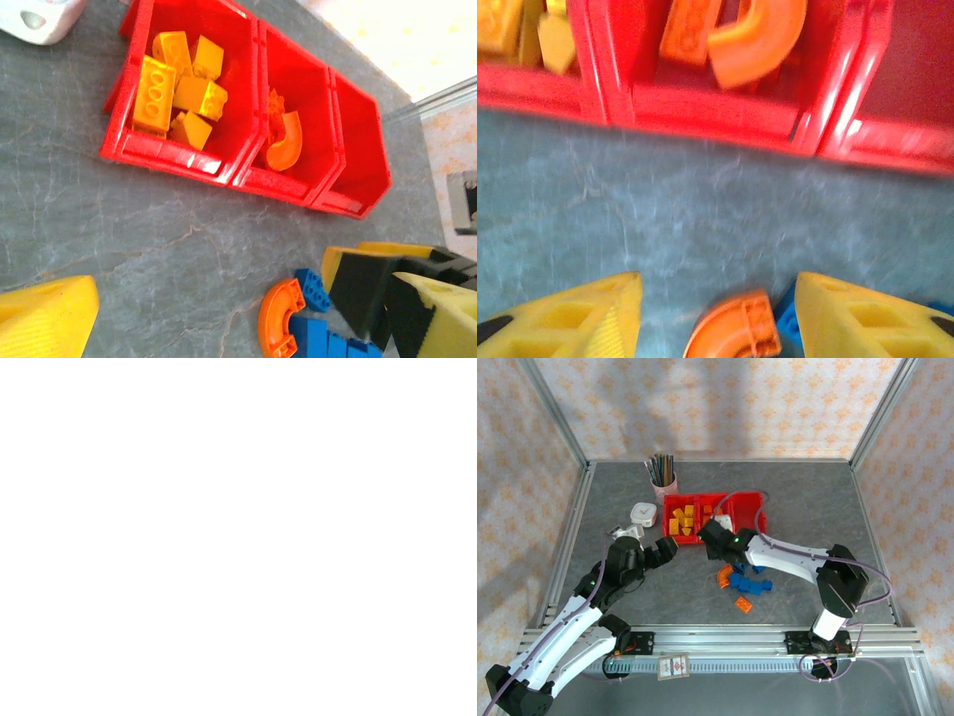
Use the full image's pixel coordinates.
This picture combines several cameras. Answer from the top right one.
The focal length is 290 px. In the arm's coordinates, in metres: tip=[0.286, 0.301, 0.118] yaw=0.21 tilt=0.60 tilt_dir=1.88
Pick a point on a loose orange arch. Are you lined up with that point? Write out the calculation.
Loose orange arch: at (734, 328)
Spot straight below the gripper: (728, 252)
Gap right in the picture ≈ 0.003 m
Gap up in the picture ≈ -0.043 m
Picture right, in the arm's axes = (cos(yaw), sin(yaw)) = (cos(0.21), sin(0.21)) = (0.978, 0.208)
Picture up, in the arm's axes = (-sin(yaw), cos(yaw)) = (-0.208, 0.978)
Move = gap right × picture right + gap up × picture up = 0.003 × (0.978, 0.208) + (-0.043) × (-0.208, 0.978) = (0.012, -0.041) m
Goal = tip + move = (0.286, 0.301) + (0.012, -0.041) = (0.298, 0.260) m
Distance to move = √(0.012² + (-0.041)²) = 0.043 m
Lined up (within 0.02 m)? 0.043 ≥ 0.02, so no
